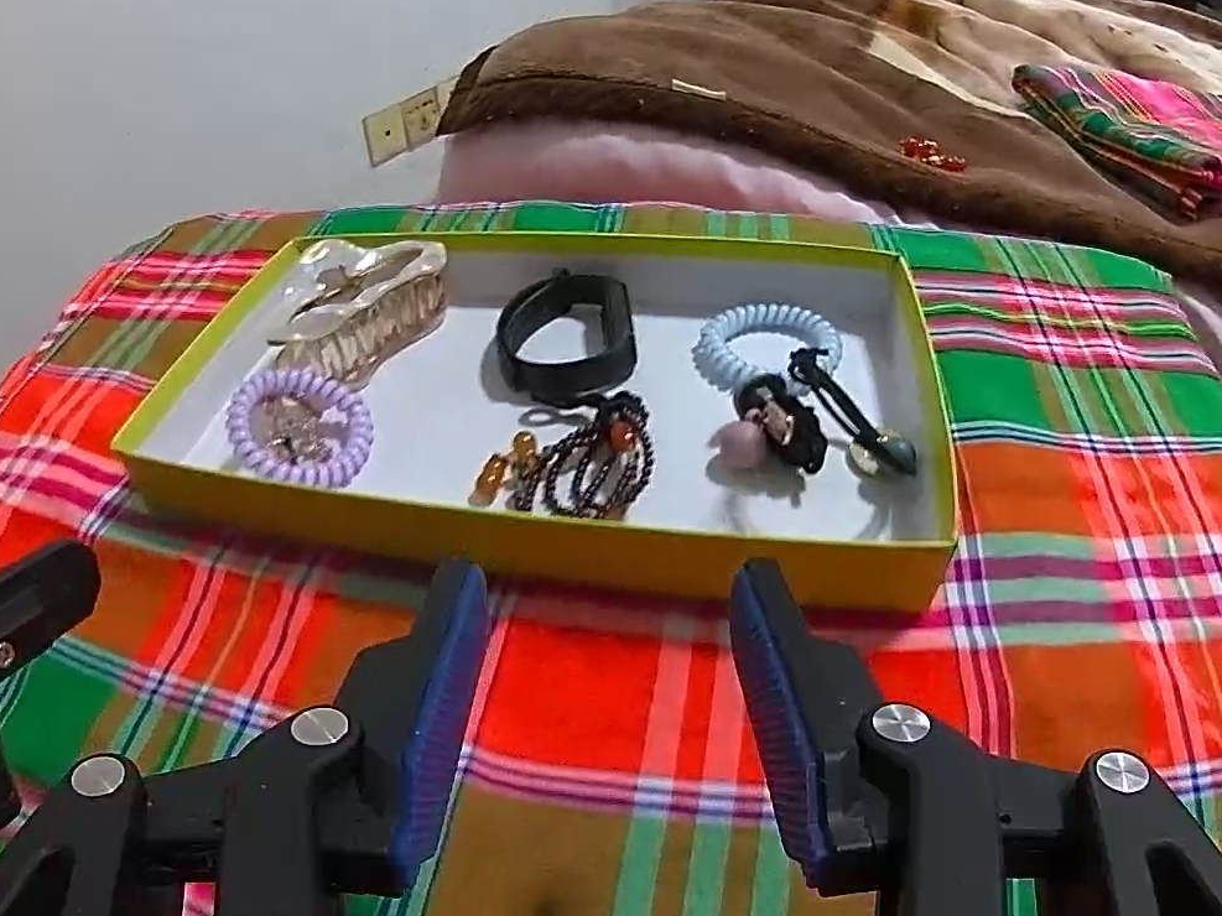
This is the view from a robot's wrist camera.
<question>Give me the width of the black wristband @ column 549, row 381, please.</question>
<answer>5.6 cm</answer>
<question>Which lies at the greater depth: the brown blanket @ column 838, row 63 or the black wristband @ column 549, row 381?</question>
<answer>the brown blanket</answer>
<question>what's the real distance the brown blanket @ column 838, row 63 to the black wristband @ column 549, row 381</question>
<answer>48.3 cm</answer>
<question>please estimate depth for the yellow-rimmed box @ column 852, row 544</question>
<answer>18.3 cm</answer>
